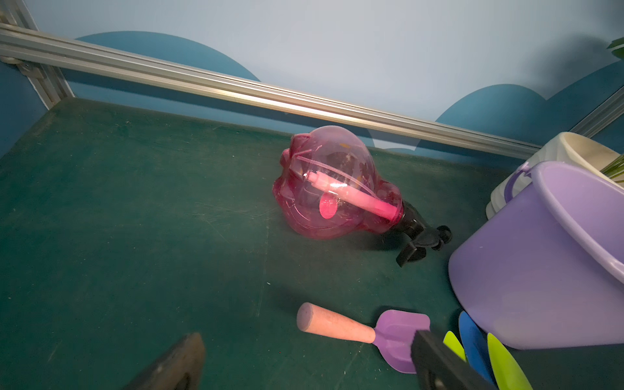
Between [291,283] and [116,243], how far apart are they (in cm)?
21.3

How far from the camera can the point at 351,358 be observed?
25.1cm

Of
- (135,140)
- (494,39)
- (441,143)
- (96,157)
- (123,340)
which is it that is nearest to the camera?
(123,340)

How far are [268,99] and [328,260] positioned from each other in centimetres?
29.0

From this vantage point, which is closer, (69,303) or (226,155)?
(69,303)

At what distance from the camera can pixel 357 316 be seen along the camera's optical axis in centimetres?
28.0

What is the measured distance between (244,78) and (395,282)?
1.335 ft

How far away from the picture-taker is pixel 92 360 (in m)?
0.195

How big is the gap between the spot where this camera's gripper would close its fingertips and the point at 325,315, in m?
0.122

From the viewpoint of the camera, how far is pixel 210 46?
0.374 metres

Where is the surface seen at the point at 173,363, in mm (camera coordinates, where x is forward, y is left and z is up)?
(75, 46, -48)

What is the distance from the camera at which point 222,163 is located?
0.372m

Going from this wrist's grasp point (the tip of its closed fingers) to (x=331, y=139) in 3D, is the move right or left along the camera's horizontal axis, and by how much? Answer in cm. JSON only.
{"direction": "right", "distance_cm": 2.7}

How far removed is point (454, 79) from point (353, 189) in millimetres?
393

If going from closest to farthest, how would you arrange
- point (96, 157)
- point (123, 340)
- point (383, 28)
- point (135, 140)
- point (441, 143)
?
point (123, 340)
point (96, 157)
point (135, 140)
point (383, 28)
point (441, 143)

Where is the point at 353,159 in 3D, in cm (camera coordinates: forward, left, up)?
(25.5, -5.3, 5.7)

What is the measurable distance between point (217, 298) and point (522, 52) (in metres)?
0.668

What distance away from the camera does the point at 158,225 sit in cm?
28.3

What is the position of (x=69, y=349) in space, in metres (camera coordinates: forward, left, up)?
(0.195, 0.214, -0.115)

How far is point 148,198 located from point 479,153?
0.736 metres

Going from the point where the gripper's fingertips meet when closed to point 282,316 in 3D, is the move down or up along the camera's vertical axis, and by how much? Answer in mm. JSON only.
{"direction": "down", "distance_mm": 64}

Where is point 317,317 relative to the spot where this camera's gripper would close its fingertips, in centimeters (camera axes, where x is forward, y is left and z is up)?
(10.5, -0.8, -4.0)

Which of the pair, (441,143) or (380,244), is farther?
(441,143)

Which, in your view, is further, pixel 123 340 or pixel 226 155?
pixel 226 155

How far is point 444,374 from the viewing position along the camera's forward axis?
68 millimetres

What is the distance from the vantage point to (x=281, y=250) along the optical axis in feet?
1.004

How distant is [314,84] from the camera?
1.433ft
